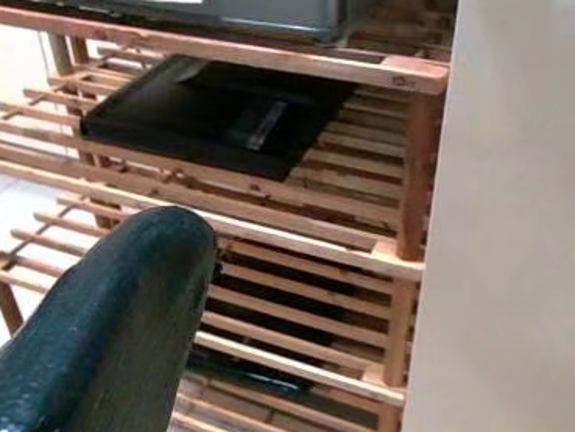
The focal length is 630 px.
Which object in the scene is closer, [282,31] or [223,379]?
[282,31]

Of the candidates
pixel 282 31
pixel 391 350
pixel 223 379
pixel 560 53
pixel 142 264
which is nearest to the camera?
pixel 142 264

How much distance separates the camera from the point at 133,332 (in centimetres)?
7.5

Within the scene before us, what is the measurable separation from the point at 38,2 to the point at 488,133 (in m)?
0.443

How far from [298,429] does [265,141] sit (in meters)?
0.428

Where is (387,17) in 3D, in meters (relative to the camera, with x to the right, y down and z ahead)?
(0.091, -0.182, 0.562)

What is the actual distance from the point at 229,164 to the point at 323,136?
0.409ft

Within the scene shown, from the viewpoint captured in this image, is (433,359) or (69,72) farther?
(69,72)

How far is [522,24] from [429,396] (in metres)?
0.364

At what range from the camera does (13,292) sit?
95.0cm

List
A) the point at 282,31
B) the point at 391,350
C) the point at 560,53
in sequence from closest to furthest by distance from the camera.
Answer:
the point at 560,53
the point at 282,31
the point at 391,350

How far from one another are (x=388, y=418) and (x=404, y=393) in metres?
0.054

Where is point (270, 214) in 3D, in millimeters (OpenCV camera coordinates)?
(-16, -2, 626)

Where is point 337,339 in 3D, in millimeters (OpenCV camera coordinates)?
(61, 147, 759)

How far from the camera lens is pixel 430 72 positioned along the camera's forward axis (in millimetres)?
445

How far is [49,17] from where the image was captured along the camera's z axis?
23.06 inches

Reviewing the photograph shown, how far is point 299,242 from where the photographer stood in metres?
0.591

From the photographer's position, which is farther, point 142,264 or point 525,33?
point 525,33

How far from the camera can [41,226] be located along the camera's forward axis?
0.959m

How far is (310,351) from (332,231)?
0.195 meters

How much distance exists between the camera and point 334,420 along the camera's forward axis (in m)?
0.845

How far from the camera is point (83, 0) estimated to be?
577 millimetres

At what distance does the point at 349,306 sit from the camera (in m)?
0.749
